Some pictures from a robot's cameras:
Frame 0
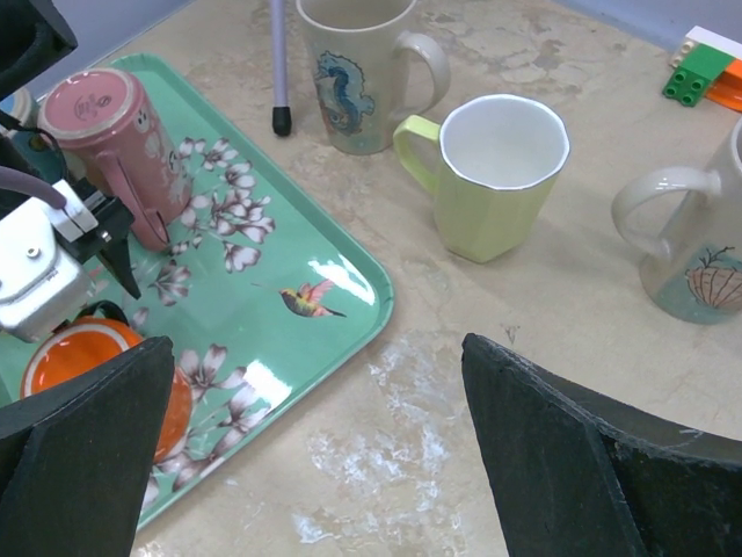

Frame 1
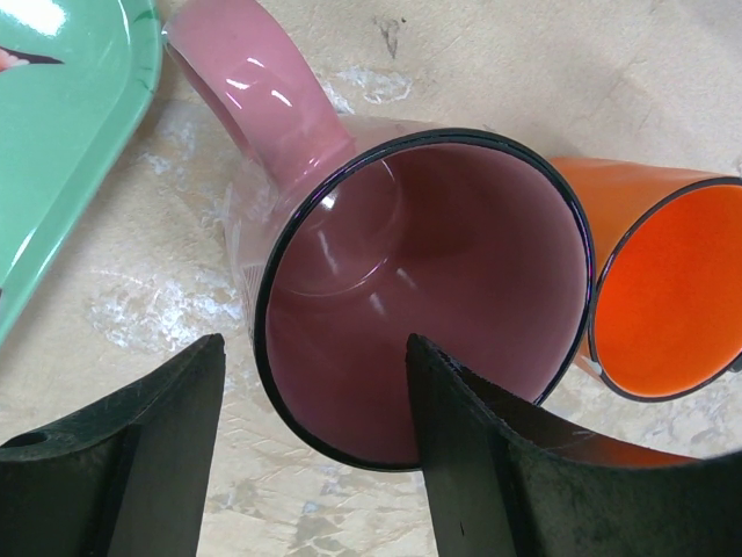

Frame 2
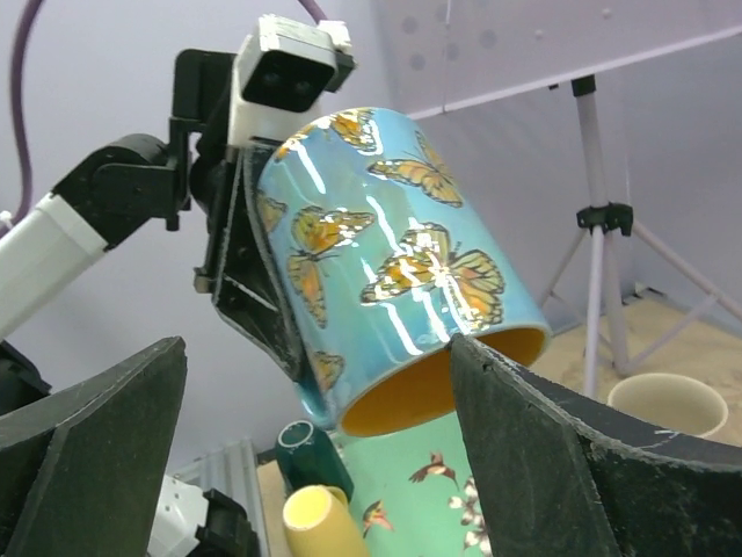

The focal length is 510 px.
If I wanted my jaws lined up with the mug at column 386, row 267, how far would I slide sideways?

Right: 1.0in.

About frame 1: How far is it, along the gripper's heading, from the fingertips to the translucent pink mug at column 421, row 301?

1.7in.

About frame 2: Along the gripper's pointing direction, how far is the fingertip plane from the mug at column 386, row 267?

1.4in.

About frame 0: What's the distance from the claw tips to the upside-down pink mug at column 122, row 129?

11.9in.

